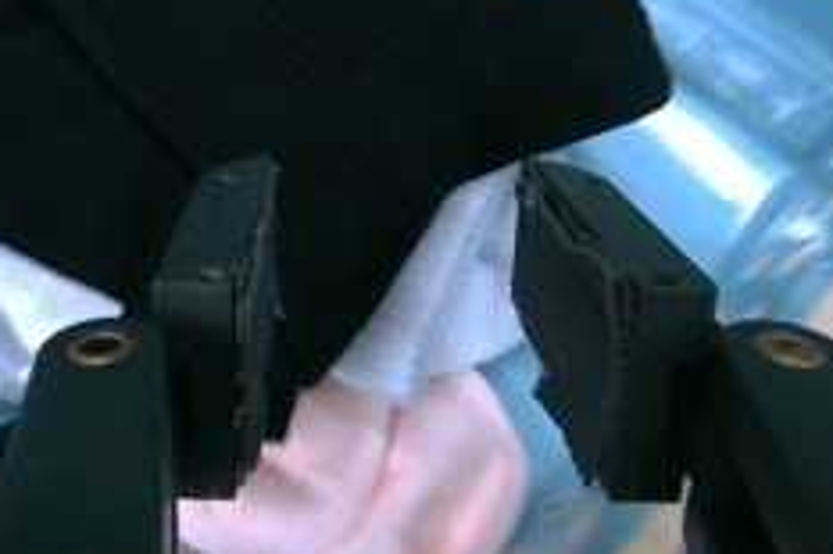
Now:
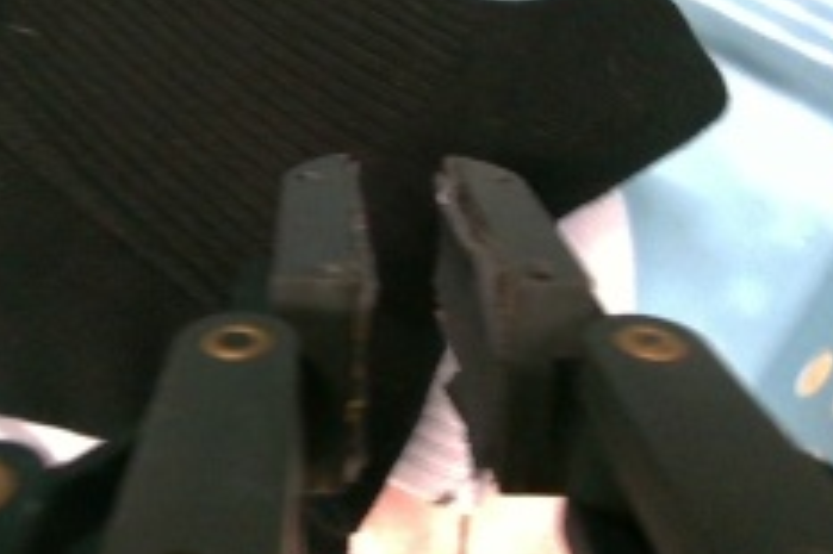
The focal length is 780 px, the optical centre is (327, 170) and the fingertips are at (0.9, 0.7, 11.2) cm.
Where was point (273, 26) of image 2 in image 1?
out of view
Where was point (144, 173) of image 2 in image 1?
[172, 58]
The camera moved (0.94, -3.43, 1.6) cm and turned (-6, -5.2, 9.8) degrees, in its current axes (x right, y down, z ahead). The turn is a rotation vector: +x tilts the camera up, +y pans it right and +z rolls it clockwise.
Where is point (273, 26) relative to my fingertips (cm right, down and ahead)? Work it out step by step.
Match in image 1: out of view, so can't triangulate
Depth ≈ 15.6 cm
Right of the camera = (x − centre x) × depth ÷ focal length = (273 − 327) × 15.6 ÷ 780 = -1.1 cm
Down from the camera = (y − centre y) × depth ÷ focal length = (26 − 170) × 15.6 ÷ 780 = -2.9 cm
Offset = (right, down, depth) − fingertips = (-1.1, -2.9, 15.6) − (0.9, 0.7, 11.2) = (-2.0, -3.6, 4.4) cm
Between the fingers? no
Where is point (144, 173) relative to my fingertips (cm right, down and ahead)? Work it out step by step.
Match in image 1: (172, 58)
Lens distortion: small
Without the rotation = (172, 58) rotated by (6, 5.2, -9.8) degrees = (218, -2)
Parallax in y = -2 − 173 = -175 px
Pixels from centre = -2 − 170 = -172 px
Depth = (focal length × move down − pixels from centre × move ahead) ÷ parallax = (780 × (-3.43) − (-172) × 1.6) ÷ (-175) = (-2675.4 − (-275.2)) ÷ (-175) = -2400.2 ÷ (-175) = 13.7 cm
Right of the camera = (x − centre x) × depth ÷ focal length = (144 − 327) × 13.7 ÷ 780 = -3.2 cm
Down from the camera = (y − centre y) × depth ÷ focal length = (173 − 170) × 13.7 ÷ 780 = 0.1 cm
Offset = (right, down, depth) − fingertips = (-3.2, 0.1, 13.7) − (0.9, 0.7, 11.2) = (-4.1, -0.6, 2.5) cm
Between the fingers? no
